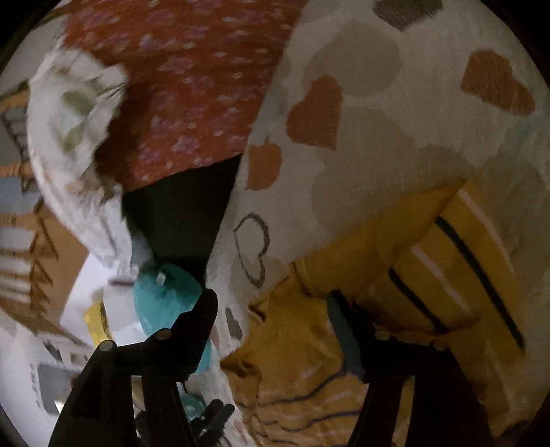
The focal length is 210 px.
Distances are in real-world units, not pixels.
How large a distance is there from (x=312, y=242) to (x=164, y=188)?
324mm

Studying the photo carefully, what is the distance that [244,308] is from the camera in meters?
0.37

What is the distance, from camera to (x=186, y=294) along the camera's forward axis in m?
0.52

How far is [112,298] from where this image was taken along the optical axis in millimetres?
698

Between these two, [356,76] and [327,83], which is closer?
[356,76]

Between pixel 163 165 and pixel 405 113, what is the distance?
38.0 cm

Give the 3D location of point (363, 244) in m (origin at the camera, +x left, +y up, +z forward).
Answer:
(-0.070, -0.007, 0.151)

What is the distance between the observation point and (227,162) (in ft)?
1.27

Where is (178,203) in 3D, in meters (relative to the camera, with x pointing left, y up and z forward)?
(0.201, 0.070, 0.418)

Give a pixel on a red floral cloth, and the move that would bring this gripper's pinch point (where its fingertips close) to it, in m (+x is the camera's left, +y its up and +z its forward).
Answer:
[193, 86], offset (0.123, 0.267, 0.119)

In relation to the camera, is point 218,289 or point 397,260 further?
point 218,289

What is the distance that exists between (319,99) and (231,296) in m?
0.38

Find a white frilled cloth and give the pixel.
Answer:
(76, 103)

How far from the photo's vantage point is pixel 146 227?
0.45 metres

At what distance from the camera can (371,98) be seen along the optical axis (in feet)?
0.46

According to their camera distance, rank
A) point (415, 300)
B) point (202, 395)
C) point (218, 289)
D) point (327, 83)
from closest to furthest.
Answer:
point (415, 300)
point (327, 83)
point (218, 289)
point (202, 395)

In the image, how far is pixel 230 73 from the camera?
252 mm

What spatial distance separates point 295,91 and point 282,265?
0.23 meters

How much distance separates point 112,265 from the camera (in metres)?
0.37
